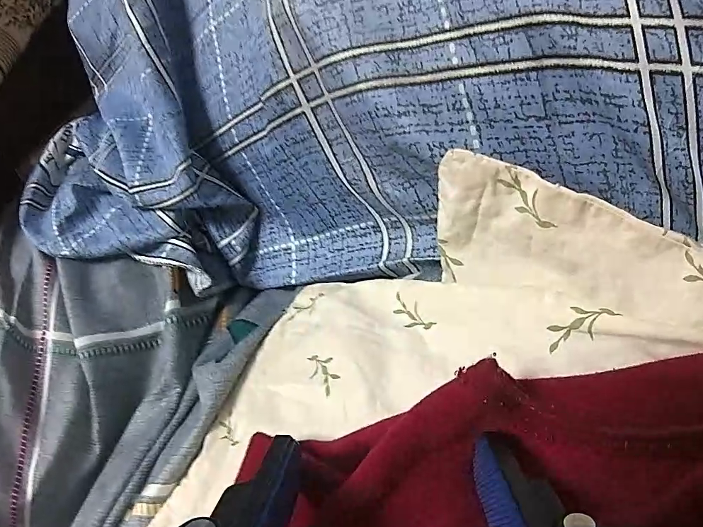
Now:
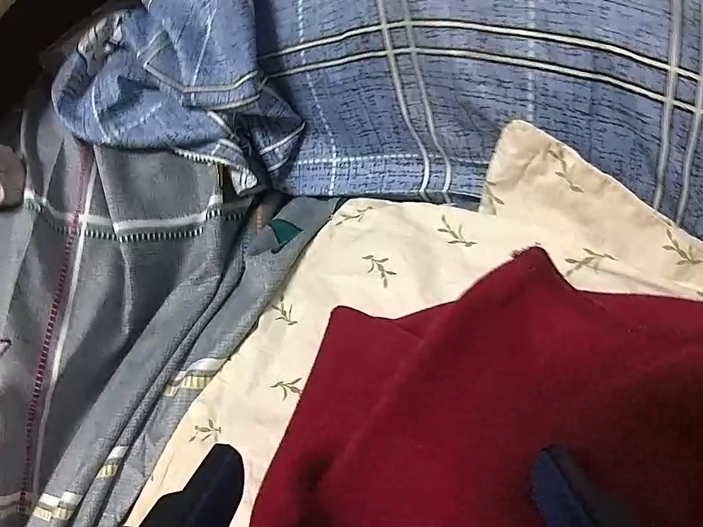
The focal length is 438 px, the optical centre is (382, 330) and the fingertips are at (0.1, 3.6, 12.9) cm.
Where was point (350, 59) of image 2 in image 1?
[273, 125]
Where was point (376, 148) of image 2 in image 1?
[329, 223]
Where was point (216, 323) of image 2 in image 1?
[174, 442]
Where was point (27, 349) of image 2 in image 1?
[0, 470]
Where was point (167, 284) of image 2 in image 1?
[135, 400]
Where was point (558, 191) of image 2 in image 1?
[525, 233]
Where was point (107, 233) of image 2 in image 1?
[71, 350]
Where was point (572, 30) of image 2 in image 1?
[494, 13]
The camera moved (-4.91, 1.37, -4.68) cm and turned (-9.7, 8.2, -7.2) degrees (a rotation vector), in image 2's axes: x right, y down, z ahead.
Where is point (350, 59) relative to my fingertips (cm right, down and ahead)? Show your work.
Match in image 1: (273, 125)
Lens distortion: noticeable, but triangulation still works here
With the camera's turn undone = (273, 125) rotated by (9.7, -8.2, 7.2) degrees = (224, -6)
Parallax in x = 224 - 350 = -126 px
Pixels from centre = 224 - 382 = -158 px
Depth = (focal length * move right - pixels from centre * move ahead) / parallax = (438 * (-4.91) - (-158) * (-4.68)) / (-126) = (-2150.58 - 739.44) / (-126) = -2890.02 / (-126) = 22.9 cm
Right of the camera ~ -1.9 cm
Down from the camera ~ -16.6 cm
Offset = (right, down, depth) - fingertips = (-1.9, -16.6, 22.9) - (0.1, 3.6, 12.9) = (-2.0, -20.2, 10.0) cm
Between the fingers? no
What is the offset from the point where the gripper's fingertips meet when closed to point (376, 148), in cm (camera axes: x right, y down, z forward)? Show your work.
Match in image 1: (329, 223)
Lens distortion: small
With the camera's turn undone = (329, 223) rotated by (9.7, -8.2, 7.2) degrees = (279, 125)
Parallax in x = 279 - 376 = -97 px
Pixels from centre = 279 - 382 = -103 px
Depth = (focal length * move right - pixels from centre * move ahead) / parallax = (438 * (-4.91) - (-103) * (-4.68)) / (-97) = (-2150.58 - 482.04) / (-97) = -2632.62 / (-97) = 27.1 cm
Right of the camera ~ -0.4 cm
Down from the camera ~ -12.0 cm
Offset = (right, down, depth) - fingertips = (-0.4, -12.0, 27.1) - (0.1, 3.6, 12.9) = (-0.5, -15.6, 14.2) cm
Between the fingers? no
